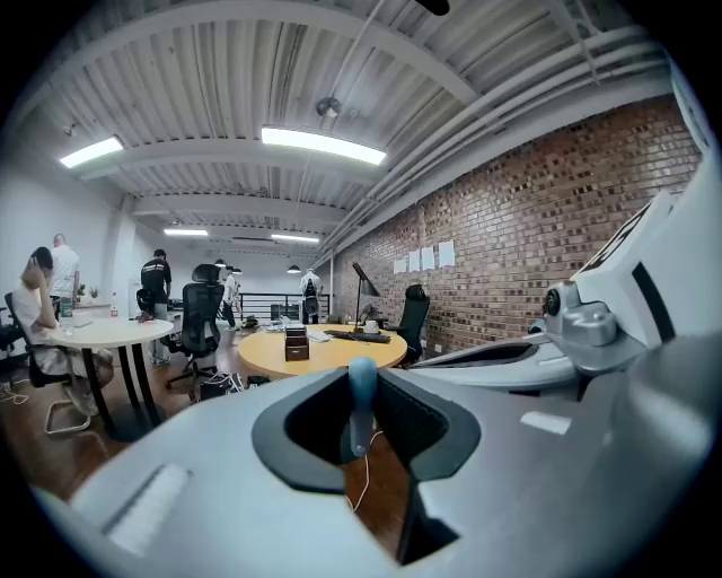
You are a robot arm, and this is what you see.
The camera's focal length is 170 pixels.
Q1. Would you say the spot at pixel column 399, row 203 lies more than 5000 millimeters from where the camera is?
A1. no

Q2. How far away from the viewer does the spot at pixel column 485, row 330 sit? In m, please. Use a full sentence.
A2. Relative to the camera, the spot at pixel column 485, row 330 sits at a depth of 1.441 meters.

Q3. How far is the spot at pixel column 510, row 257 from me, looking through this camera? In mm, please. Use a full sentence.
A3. The spot at pixel column 510, row 257 is at a depth of 1241 millimeters.

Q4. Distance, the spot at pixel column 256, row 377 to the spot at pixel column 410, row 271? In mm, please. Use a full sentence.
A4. The spot at pixel column 256, row 377 and the spot at pixel column 410, row 271 sit about 2412 millimeters from each other.

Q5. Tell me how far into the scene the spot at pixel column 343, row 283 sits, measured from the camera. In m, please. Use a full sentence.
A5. The depth of the spot at pixel column 343, row 283 is 5.104 meters.

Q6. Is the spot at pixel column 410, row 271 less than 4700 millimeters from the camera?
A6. yes

